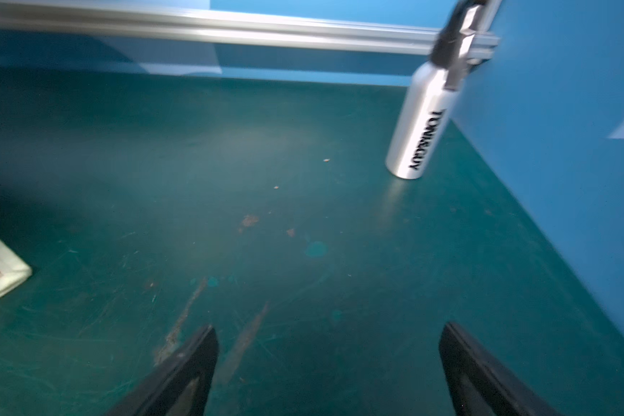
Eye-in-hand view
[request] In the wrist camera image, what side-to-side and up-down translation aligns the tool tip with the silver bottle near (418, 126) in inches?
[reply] right 4 inches, up 2 inches
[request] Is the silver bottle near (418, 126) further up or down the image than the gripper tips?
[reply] up
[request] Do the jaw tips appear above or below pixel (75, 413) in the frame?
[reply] above
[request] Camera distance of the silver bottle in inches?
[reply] about 10 inches
